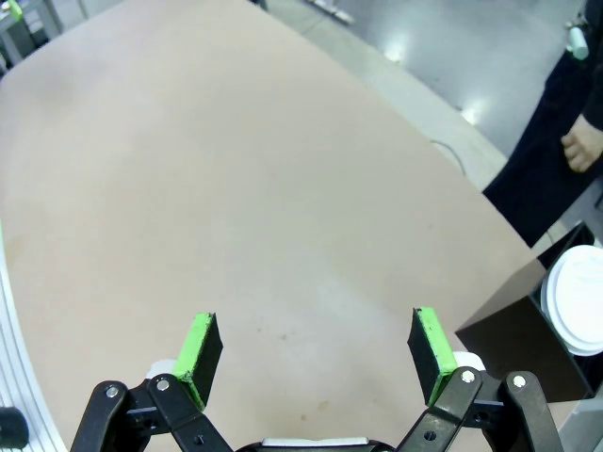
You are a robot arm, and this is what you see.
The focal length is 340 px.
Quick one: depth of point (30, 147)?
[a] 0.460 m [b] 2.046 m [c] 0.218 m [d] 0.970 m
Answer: [a]
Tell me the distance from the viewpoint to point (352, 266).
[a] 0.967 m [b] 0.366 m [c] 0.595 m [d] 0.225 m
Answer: [b]
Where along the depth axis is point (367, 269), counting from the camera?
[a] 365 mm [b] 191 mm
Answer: [a]
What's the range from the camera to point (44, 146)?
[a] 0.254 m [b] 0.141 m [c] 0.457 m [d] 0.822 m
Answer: [c]
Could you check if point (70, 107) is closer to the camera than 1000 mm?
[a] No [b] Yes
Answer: [b]
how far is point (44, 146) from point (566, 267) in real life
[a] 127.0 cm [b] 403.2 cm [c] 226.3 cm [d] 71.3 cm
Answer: [d]
